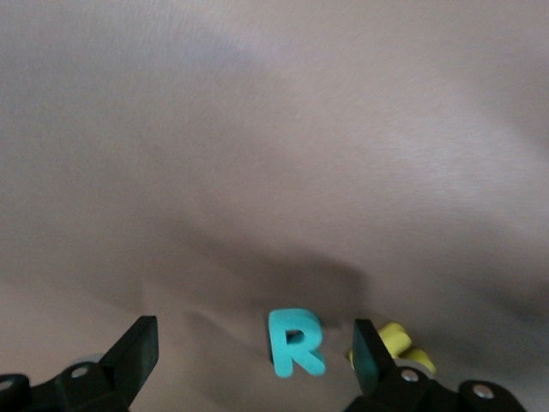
Tell me how wide the blue letter at column 298, row 347 is. -> Around 24 mm
Give me the depth of the blue letter at column 298, row 347. -> Around 163 mm
